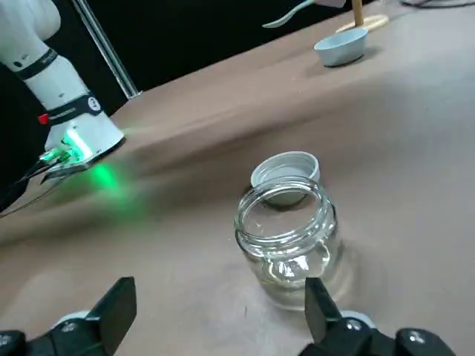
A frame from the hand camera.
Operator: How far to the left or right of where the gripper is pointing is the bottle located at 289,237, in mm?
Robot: 50 mm to the right
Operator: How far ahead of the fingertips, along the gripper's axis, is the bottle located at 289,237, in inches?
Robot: approximately 3.1 in
